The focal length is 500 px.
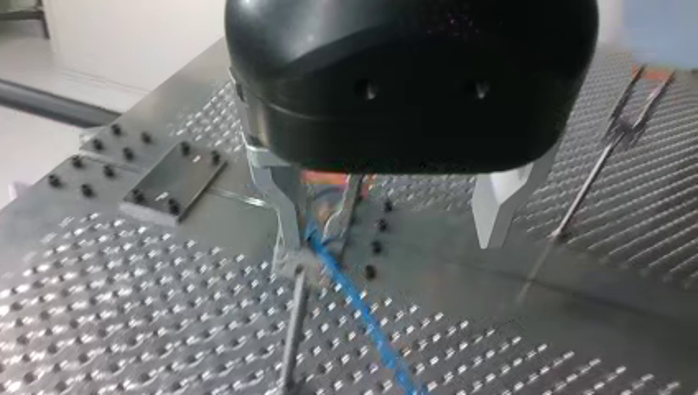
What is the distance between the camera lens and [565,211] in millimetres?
521

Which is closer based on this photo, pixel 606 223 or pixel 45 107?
pixel 606 223

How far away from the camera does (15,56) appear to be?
6.276ft

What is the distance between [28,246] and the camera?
0.362 meters

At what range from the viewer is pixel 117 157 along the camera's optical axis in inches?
18.00

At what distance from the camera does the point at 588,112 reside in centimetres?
72.4

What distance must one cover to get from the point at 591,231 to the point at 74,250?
0.462m

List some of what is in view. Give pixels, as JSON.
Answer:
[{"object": "blue cable", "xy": [354, 300]}]

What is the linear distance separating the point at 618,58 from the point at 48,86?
1.812 meters

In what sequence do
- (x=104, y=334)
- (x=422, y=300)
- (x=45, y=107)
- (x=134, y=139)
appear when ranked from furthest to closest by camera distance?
(x=45, y=107) → (x=134, y=139) → (x=422, y=300) → (x=104, y=334)

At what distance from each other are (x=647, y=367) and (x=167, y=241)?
0.381m

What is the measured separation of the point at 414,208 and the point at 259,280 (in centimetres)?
17.4

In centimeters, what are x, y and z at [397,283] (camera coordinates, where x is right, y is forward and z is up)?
(3.4, 39.9, -5.7)

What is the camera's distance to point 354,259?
1.352 feet

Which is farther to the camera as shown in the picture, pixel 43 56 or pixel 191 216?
pixel 43 56

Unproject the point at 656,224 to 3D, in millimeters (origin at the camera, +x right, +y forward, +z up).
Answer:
(319, 531, -12)

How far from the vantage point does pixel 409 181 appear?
1.677 feet

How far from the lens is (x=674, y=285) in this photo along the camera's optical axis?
1.512ft
